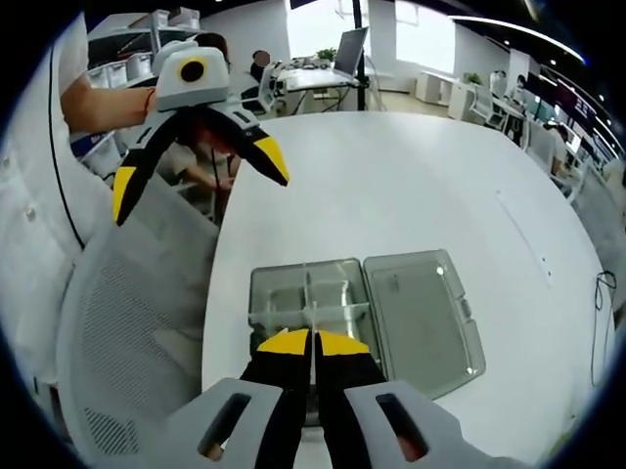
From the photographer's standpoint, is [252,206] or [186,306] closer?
[186,306]

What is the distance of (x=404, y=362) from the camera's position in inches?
6.16

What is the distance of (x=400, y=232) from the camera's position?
28.5 centimetres

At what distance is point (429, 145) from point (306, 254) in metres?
0.465

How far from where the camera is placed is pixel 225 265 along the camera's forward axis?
0.899 ft

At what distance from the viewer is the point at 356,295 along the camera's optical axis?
0.708ft

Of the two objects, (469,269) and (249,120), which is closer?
(249,120)

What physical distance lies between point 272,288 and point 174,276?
0.466 ft

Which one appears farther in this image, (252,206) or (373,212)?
(252,206)

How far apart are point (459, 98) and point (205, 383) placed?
4204mm

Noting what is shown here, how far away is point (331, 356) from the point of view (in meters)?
0.079

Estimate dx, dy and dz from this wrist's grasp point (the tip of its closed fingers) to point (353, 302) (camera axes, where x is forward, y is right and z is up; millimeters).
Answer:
(95, 40, -10)

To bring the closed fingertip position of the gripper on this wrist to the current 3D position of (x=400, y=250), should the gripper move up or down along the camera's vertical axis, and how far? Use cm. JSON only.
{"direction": "up", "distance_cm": 4.5}

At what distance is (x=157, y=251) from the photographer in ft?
0.713

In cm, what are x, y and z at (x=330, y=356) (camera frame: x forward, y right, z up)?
(7.9, 0.7, -5.1)

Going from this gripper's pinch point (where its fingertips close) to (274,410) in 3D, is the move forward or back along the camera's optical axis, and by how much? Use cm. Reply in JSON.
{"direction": "back", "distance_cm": 8.2}

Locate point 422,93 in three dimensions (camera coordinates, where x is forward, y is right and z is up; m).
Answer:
(3.161, 2.321, 3.117)

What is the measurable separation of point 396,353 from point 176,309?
26.8 centimetres

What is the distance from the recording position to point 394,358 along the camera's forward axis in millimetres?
160

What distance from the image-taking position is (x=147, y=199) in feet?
0.681

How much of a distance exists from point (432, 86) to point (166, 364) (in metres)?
5.066

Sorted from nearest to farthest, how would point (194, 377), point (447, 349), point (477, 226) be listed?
1. point (447, 349)
2. point (194, 377)
3. point (477, 226)

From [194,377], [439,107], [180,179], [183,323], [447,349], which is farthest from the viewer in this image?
[439,107]

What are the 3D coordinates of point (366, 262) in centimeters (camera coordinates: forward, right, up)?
(21.4, 5.6, -2.5)

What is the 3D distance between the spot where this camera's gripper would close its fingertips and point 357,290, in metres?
0.098

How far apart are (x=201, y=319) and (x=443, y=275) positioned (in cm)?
32.4

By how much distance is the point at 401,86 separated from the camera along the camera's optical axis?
11.309 ft
